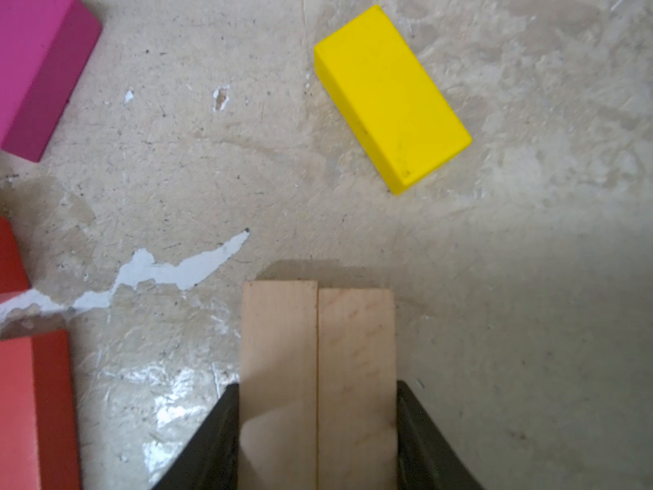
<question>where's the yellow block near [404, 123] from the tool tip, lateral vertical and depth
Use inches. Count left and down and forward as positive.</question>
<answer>-1.3, -3.1, 1.6</answer>
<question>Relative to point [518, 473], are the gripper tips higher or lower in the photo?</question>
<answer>higher</answer>
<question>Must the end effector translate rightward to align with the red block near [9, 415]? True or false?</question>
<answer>false</answer>
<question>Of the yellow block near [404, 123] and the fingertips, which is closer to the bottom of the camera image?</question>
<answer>the fingertips</answer>
